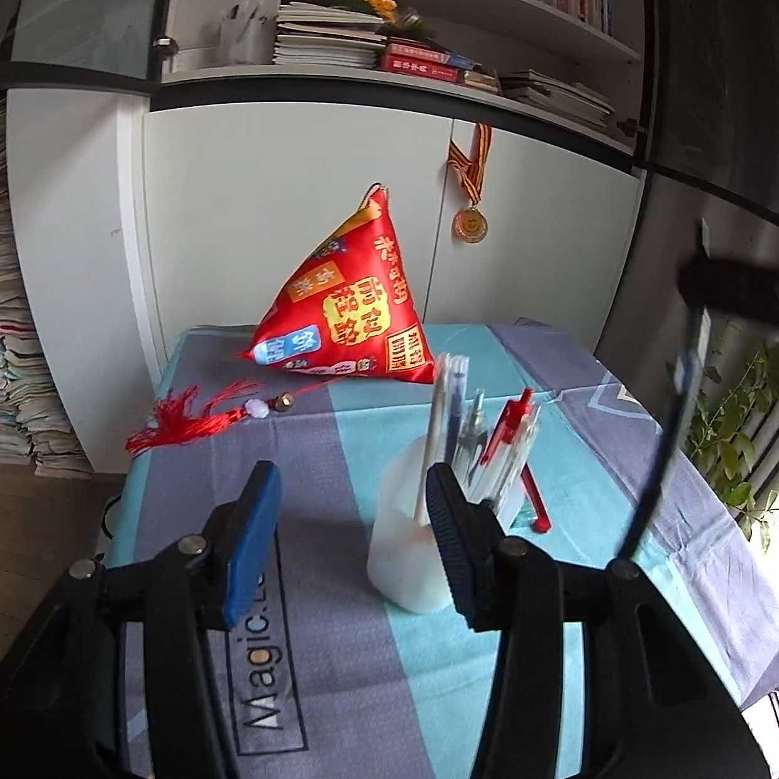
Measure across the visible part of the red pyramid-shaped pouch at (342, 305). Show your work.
Physical size: about 15.7 cm
Edge pixels: (337, 375), (350, 217)
Apparent size = sqrt((350 - 337)^2 + (375 - 217)^2) = 159 px
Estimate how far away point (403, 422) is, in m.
0.358
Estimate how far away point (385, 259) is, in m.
0.351
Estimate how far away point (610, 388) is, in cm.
43.7
